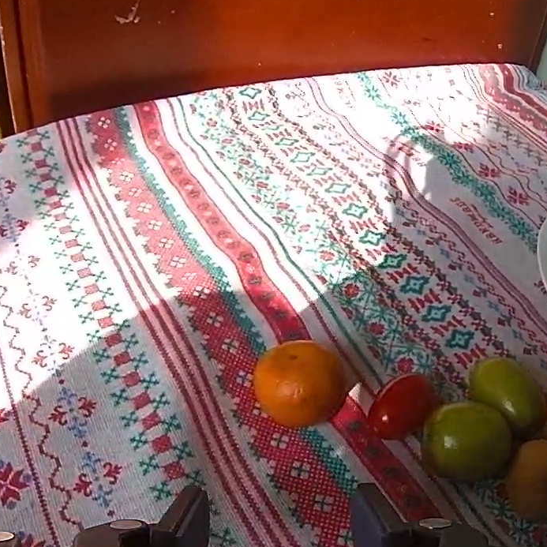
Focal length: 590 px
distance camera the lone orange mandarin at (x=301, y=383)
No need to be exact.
8 inches.
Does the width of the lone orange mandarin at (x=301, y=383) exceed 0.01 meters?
Yes.
